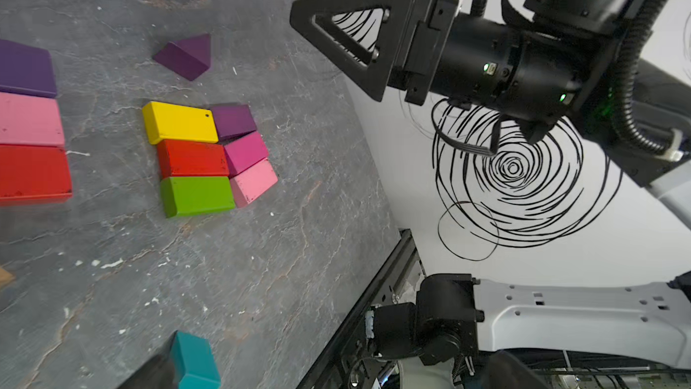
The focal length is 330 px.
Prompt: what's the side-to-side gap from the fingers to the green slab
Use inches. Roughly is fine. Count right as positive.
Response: -4

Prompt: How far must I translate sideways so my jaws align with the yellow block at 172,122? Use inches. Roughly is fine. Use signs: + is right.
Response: -5

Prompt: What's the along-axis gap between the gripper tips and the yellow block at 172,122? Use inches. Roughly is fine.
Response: 8

